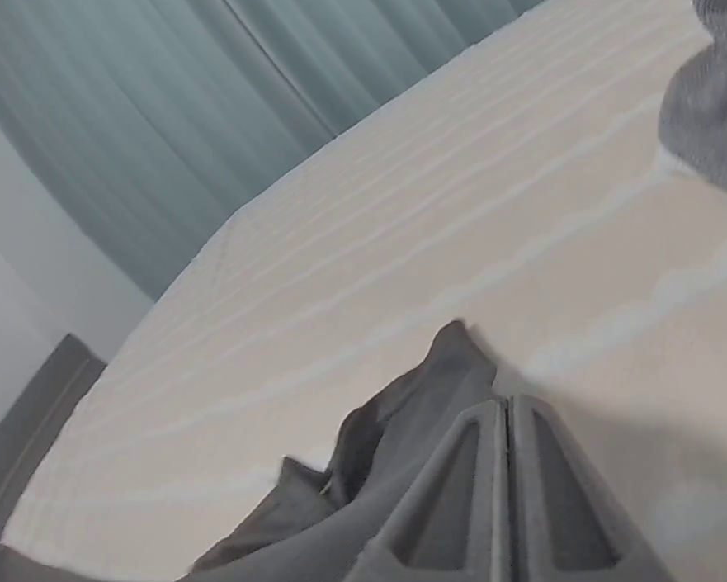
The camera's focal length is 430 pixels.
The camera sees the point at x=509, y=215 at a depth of 0.26 metres.
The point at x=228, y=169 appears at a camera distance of 1.84 metres.
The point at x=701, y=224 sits 0.14 metres from the camera.
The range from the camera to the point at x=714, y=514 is 0.09 metres.
